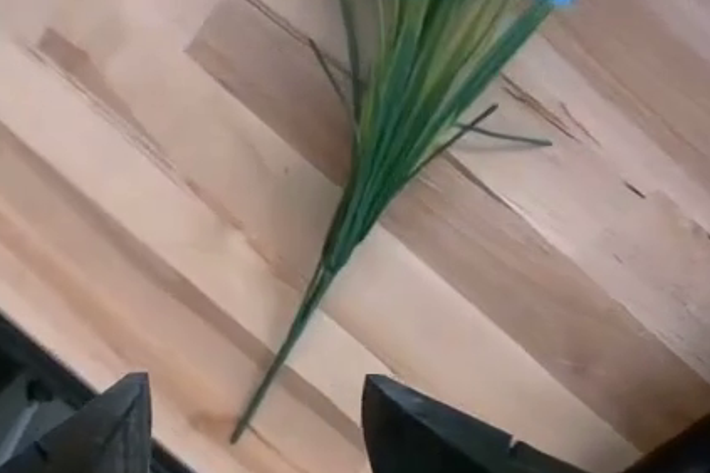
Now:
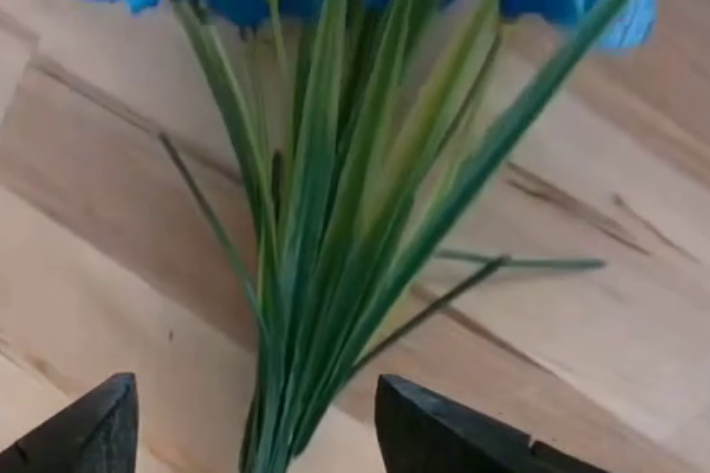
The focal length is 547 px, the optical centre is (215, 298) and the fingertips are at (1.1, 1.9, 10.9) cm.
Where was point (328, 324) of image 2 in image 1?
[395, 150]
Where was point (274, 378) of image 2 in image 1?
[359, 186]
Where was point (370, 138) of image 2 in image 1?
[434, 46]
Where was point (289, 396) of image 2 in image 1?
[362, 201]
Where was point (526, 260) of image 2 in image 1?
[507, 135]
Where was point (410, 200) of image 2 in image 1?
[452, 78]
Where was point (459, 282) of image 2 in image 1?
[467, 146]
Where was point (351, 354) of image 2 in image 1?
[402, 181]
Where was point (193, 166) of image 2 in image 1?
[329, 64]
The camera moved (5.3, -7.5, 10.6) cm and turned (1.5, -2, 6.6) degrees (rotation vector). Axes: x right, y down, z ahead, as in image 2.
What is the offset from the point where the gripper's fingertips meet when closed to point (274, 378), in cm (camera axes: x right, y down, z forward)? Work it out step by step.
Match in image 1: (359, 186)
Lens distortion: small
With the camera's turn undone = (359, 186) rotated by (-1.5, 2, -6.6) degrees = (366, 183)
Shift in y = 183 - 378 = -195 px
Pixels from centre = 183 - 298 = -115 px
Depth = (focal length × move down - pixels from centre × move ahead) / shift = (547 × (-7.5) - (-115) × 10.6) / (-195) = (-4102.5 - (-1219)) / (-195) = -2883.5 / (-195) = 14.8 cm
Right of the camera = (x - centre x) × depth / focal length = (274 - 215) × 14.8 / 547 = 1.6 cm
Down from the camera = (y - centre y) × depth / focal length = (378 - 298) × 14.8 / 547 = 2.2 cm
Offset = (right, down, depth) - fingertips = (1.6, 2.2, 14.8) - (1.1, 1.9, 10.9) = (0.5, 0.3, 3.9) cm
Between the fingers? no
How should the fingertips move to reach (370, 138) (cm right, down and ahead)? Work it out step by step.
Match in image 1: (434, 46)
Lens distortion: small
With the camera's turn undone = (434, 46) rotated by (-1.5, 2, -6.6) degrees = (424, 35)
Shift in y = 35 - 138 = -103 px
Pixels from centre = 35 - 298 = -263 px
Depth = (focal length × move down - pixels from centre × move ahead) / shift = (547 × (-7.5) - (-263) × 10.6) / (-103) = (-4102.5 - (-2787.8)) / (-103) = -1314.7 / (-103) = 12.8 cm
Right of the camera = (x - centre x) × depth / focal length = (370 - 215) × 12.8 / 547 = 3.6 cm
Down from the camera = (y - centre y) × depth / focal length = (138 - 298) × 12.8 / 547 = -3.7 cm
Offset = (right, down, depth) - fingertips = (3.6, -3.7, 12.8) - (1.1, 1.9, 10.9) = (2.5, -5.6, 1.9) cm
Between the fingers? no
